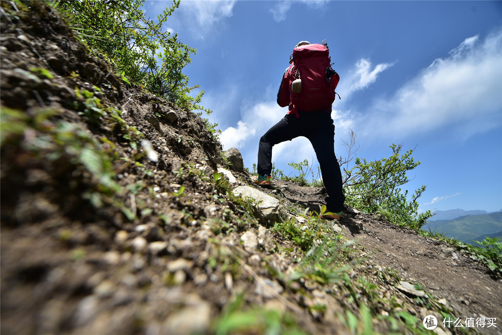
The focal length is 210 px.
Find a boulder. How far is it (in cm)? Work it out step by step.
Pixel: (263, 204)
Opposite edges: (238, 186), (286, 219)
Size in pixels = √((286 − 238)² + (219 − 186)²) = 58 px
Actual size ≈ 36.7 cm
Distance = focal length × actual size ÷ size in pixels = 210 × 36.7 ÷ 58 = 132.9 cm
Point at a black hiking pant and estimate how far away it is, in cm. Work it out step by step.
Pixel: (320, 146)
Opposite edges: (280, 120), (344, 201)
Size in pixels = √((344 − 280)² + (201 − 120)²) = 103 px
Actual size ≈ 97.1 cm
Distance = focal length × actual size ÷ size in pixels = 210 × 97.1 ÷ 103 = 198.0 cm
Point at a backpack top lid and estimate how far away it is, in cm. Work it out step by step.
Pixel: (310, 51)
Opposite edges: (293, 52), (328, 50)
Size in pixels = √((328 − 293)² + (52 − 50)²) = 35 px
Actual size ≈ 33.5 cm
Distance = focal length × actual size ÷ size in pixels = 210 × 33.5 ÷ 35 = 201.0 cm
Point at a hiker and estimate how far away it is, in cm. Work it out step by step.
Pixel: (307, 120)
Opposite edges: (303, 40), (322, 217)
Size in pixels = √((322 − 303)² + (217 − 40)²) = 178 px
Actual size ≈ 166.4 cm
Distance = focal length × actual size ÷ size in pixels = 210 × 166.4 ÷ 178 = 196.3 cm
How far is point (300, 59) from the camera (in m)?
1.98
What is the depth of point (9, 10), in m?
0.97
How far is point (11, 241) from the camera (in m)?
0.61
